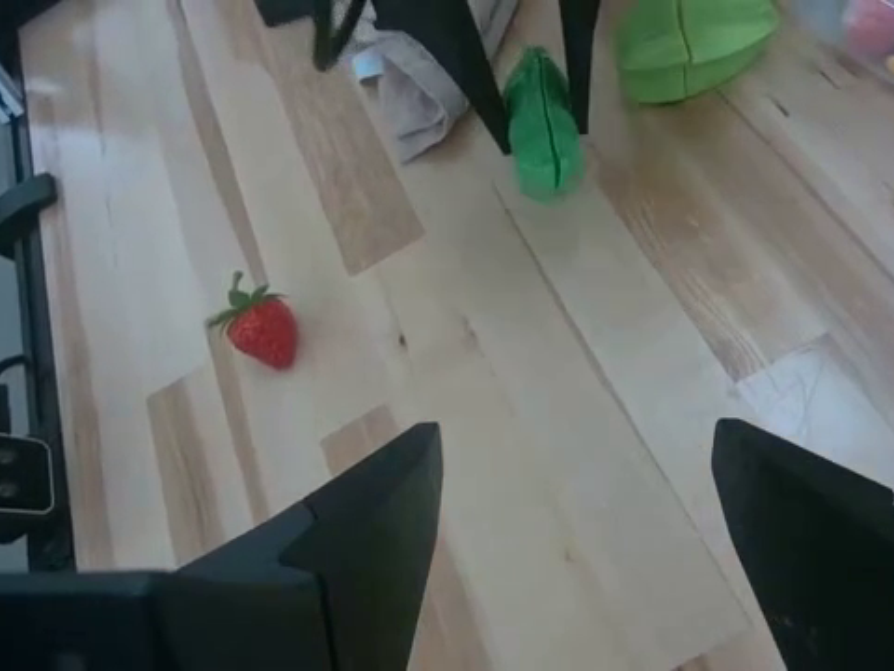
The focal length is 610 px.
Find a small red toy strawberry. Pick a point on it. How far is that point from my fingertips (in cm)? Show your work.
Where the fingertips would meet: at (581, 442), depth ~ 10.9 cm
Small red toy strawberry: at (256, 323), depth ~ 29.2 cm
Forward = object depth - fingertip depth = 29.2 - 10.9 = 18.3 cm
Right of the fingertips ~ -13.9 cm
Down from the fingertips ~ -2.6 cm
Total distance = sqrt(forward**2 + right**2 + down**2) = sqrt(18.3**2 + (-13.9)**2 + (-2.6)**2) = 23.1 cm
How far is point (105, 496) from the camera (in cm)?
31.0
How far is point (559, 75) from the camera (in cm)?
27.1
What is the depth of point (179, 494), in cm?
29.9
